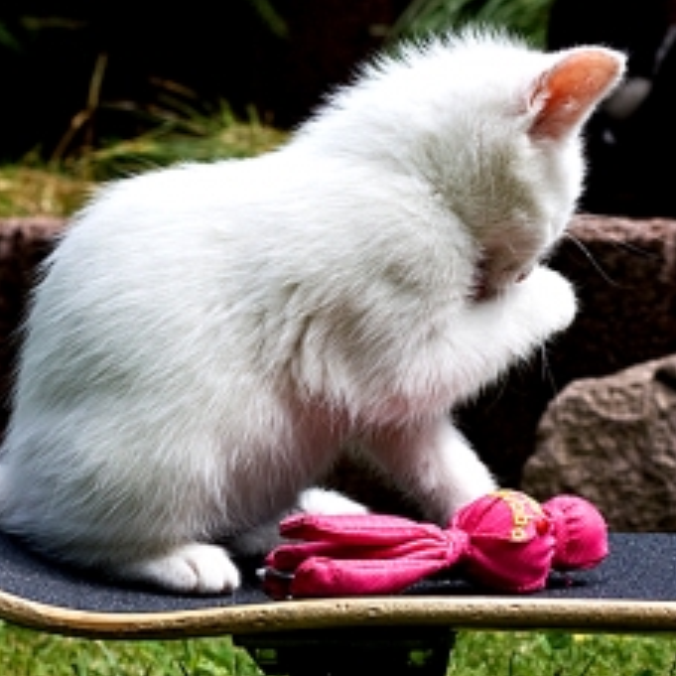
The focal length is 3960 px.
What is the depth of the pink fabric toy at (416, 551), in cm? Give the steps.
Opposite edges: (265, 558), (609, 547)
Physical size ≈ 13.2 cm
Size in pixels = √((609 - 265)² + (558 - 547)²) = 344 px
Depth = focal length · physical size / size in pixels = 3960 · 13.2 / 344 = 152.0 cm
